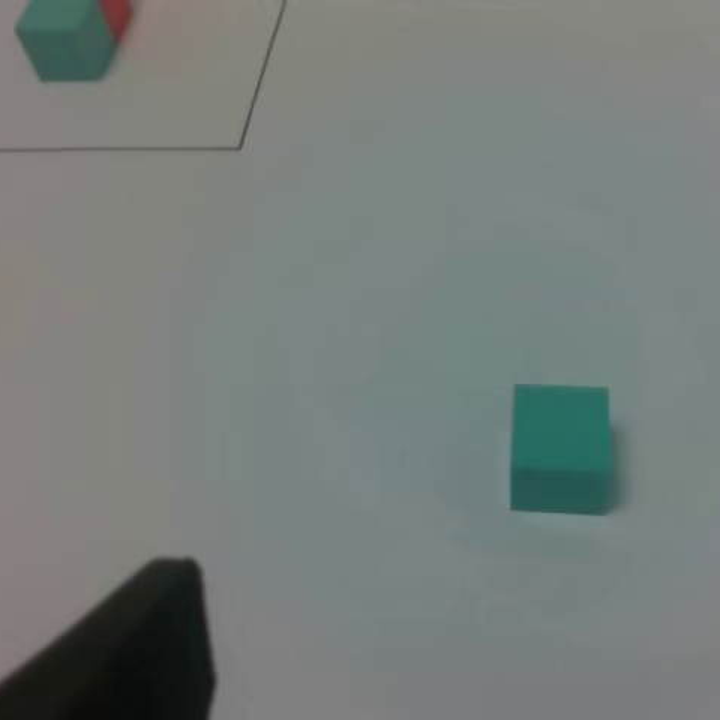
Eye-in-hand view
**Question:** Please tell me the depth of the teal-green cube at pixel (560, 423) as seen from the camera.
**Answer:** 37.6 cm

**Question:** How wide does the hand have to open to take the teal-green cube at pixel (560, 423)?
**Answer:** 4.0 cm

